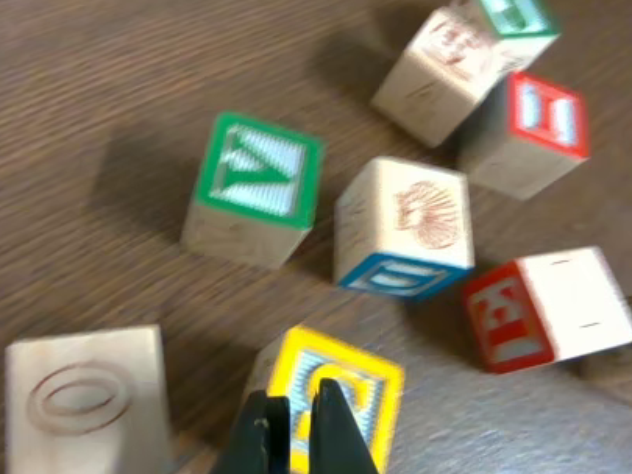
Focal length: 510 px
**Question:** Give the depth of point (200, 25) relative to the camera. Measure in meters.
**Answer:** Close to 0.188 m.

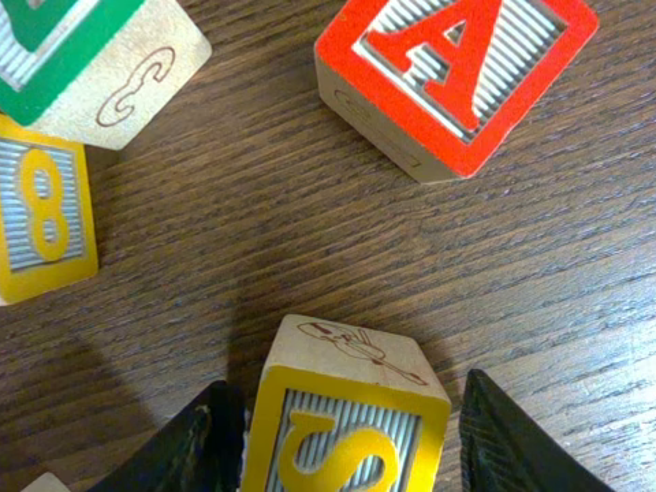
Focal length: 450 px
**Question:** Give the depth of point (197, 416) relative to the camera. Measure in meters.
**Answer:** Close to 0.076 m.

